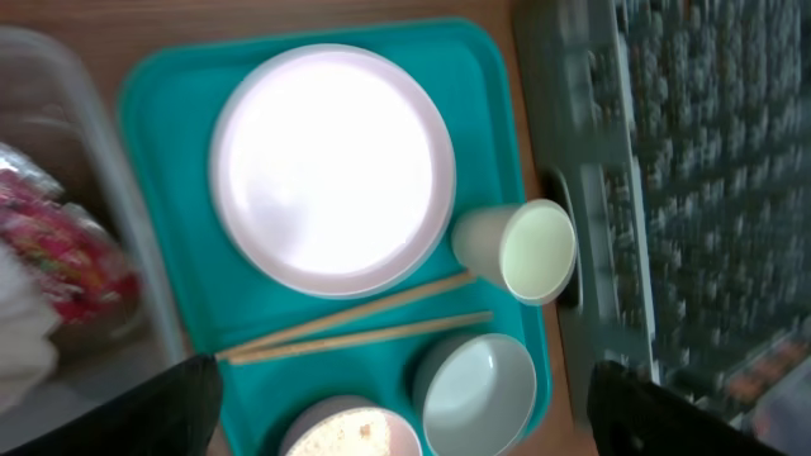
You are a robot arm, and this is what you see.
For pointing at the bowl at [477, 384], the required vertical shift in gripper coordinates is down.
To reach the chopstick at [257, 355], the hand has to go left.
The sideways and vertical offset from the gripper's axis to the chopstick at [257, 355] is 11 cm left and 15 cm down.
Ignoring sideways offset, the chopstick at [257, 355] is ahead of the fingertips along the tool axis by 17 cm.
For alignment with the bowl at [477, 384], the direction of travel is right.
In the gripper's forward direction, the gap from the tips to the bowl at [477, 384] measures 23 cm.
